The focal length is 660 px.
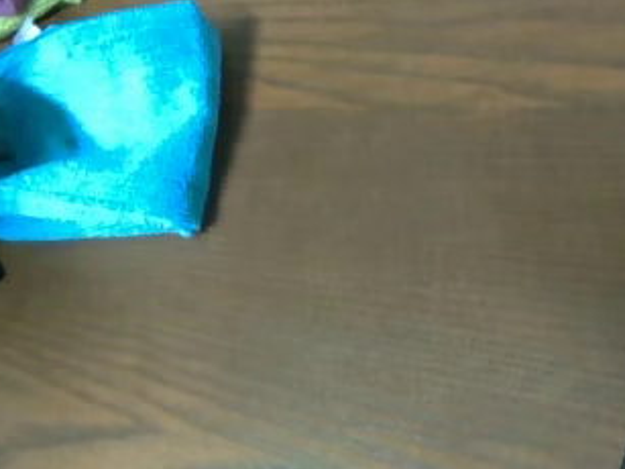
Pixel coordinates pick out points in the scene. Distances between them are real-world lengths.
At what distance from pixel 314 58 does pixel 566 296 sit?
0.619 feet

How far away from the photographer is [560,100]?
0.30 m

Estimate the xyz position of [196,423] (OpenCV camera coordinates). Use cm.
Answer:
(-5.4, 8.8, 30.5)

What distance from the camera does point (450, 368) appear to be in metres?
0.27

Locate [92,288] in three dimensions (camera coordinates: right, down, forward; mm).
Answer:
(-122, 30, 361)

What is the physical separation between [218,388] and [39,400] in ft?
0.35

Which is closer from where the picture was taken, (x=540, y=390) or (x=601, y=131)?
(x=540, y=390)

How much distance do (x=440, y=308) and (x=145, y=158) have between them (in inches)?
6.77

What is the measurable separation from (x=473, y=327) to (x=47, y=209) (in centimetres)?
22.2

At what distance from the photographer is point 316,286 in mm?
311

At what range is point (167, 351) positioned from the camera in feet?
1.07

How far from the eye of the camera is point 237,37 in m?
0.40

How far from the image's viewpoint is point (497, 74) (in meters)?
0.32

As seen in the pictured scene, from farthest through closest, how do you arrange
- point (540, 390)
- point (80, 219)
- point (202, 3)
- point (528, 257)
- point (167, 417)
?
point (202, 3) → point (80, 219) → point (167, 417) → point (528, 257) → point (540, 390)

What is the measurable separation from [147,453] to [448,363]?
147 mm

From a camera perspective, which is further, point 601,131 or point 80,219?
point 80,219

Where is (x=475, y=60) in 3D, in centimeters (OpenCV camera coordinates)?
(8.0, -8.6, 33.1)

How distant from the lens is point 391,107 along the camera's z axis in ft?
1.11

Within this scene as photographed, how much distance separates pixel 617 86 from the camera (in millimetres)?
298

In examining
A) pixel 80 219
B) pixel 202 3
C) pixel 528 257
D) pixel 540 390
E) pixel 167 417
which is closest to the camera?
pixel 540 390

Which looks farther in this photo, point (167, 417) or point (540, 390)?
point (167, 417)

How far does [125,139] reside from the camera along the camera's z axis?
360mm

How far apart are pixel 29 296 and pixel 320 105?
0.655ft
